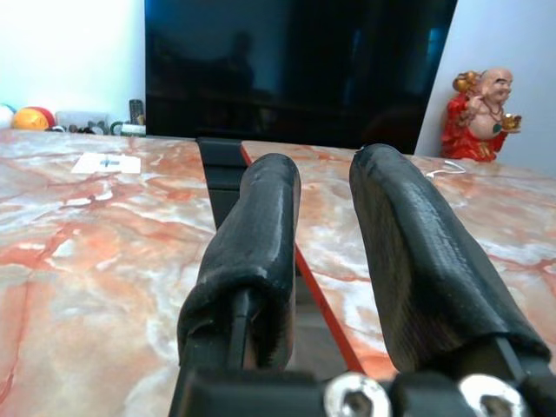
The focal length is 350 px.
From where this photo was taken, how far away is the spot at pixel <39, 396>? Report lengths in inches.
7.6 inches
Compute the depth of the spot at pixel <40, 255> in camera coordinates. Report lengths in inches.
12.7 inches
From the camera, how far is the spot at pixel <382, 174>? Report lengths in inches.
3.2 inches
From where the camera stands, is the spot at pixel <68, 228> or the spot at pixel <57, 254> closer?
The spot at pixel <57, 254>
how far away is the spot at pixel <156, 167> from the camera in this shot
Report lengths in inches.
25.2 inches
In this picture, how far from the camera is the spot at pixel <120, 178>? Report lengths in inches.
21.9 inches
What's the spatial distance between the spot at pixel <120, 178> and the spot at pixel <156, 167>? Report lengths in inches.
3.7 inches
